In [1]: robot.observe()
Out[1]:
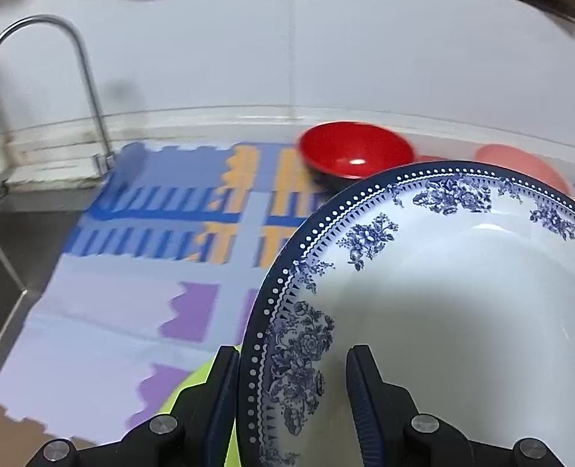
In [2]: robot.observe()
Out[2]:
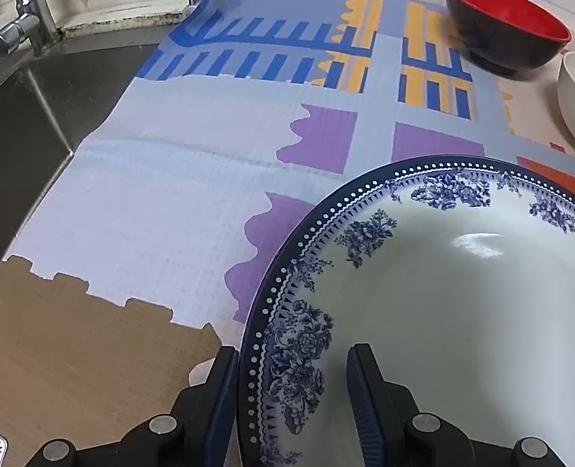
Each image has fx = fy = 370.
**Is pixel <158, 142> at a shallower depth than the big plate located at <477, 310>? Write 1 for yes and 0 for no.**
0

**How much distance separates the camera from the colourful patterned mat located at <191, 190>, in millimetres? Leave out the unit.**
197

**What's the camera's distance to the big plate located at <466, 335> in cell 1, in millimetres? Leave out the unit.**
130

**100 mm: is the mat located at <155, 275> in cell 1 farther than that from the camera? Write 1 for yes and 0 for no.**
1

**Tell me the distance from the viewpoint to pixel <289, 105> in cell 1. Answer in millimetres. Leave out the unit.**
451

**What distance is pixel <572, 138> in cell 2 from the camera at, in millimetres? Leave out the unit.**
225

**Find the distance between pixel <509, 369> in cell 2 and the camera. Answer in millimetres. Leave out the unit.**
120

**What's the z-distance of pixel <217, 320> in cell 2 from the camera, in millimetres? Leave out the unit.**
153

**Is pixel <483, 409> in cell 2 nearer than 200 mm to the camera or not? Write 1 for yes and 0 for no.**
1

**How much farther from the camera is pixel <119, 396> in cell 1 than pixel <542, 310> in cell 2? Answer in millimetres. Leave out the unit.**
96

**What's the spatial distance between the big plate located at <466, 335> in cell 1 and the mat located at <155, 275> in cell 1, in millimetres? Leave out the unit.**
270

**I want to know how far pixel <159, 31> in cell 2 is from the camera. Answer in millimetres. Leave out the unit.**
362

